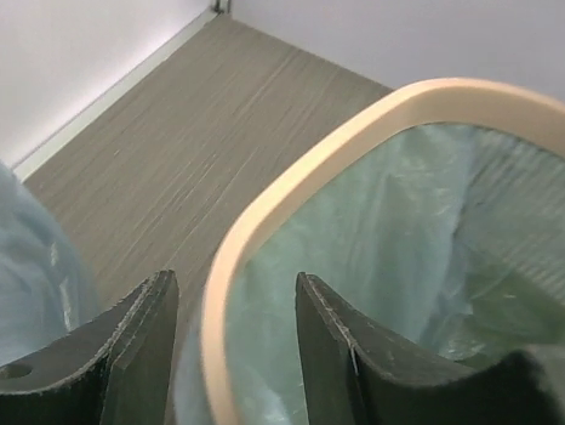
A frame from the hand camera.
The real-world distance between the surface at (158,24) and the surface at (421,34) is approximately 391 mm.
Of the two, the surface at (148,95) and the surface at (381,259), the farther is the surface at (148,95).
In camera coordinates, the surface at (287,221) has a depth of 200 mm.
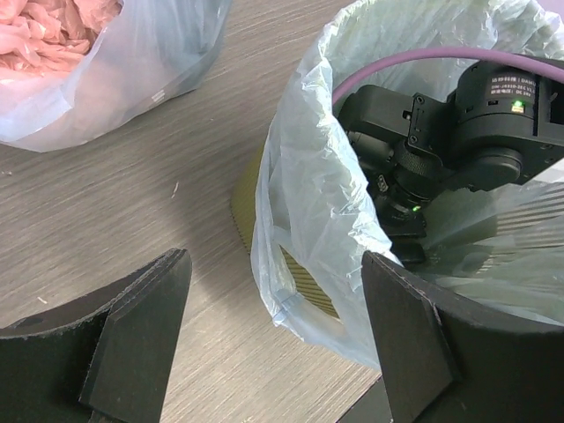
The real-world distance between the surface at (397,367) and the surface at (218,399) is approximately 373 mm.
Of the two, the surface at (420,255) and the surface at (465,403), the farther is the surface at (420,255).
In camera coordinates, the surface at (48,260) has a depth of 376 mm.
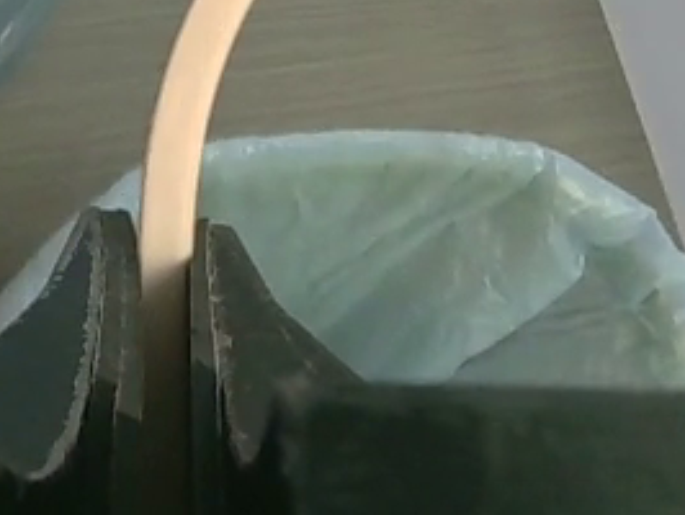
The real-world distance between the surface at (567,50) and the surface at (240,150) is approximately 611 mm.
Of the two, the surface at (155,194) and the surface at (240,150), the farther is the surface at (240,150).
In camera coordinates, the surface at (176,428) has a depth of 118 mm.
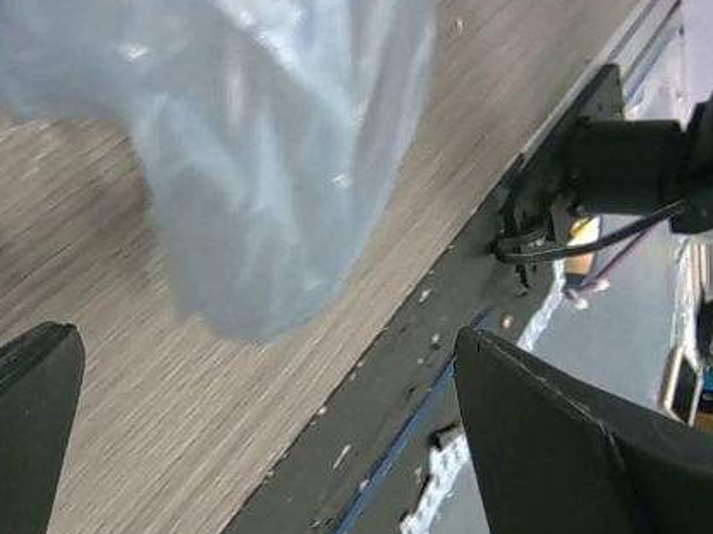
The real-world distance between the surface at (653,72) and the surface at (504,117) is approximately 301 mm.
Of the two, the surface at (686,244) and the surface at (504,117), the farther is the surface at (686,244).
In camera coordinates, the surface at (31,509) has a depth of 114 mm.
